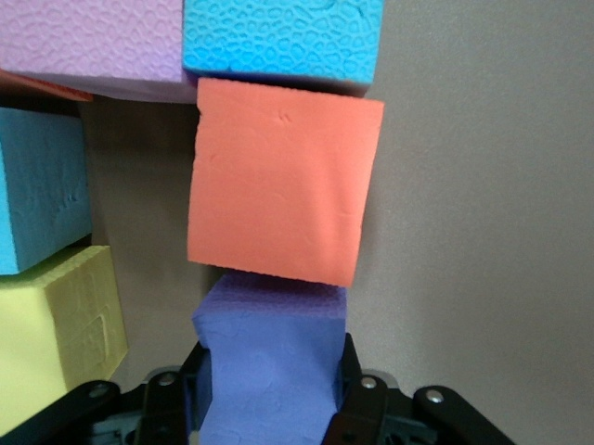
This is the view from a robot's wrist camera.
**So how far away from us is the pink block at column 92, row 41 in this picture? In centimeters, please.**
It's about 10.8 centimeters away.

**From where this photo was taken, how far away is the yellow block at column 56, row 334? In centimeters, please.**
13.6 centimeters, roughly.

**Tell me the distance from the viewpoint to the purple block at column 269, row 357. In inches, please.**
The camera is 5.3 inches from the purple block at column 269, row 357.

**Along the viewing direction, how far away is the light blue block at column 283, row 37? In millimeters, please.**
Approximately 103 millimeters.

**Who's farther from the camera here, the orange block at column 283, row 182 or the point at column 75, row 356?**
The point at column 75, row 356 is deeper.

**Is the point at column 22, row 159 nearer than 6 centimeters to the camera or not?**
nope

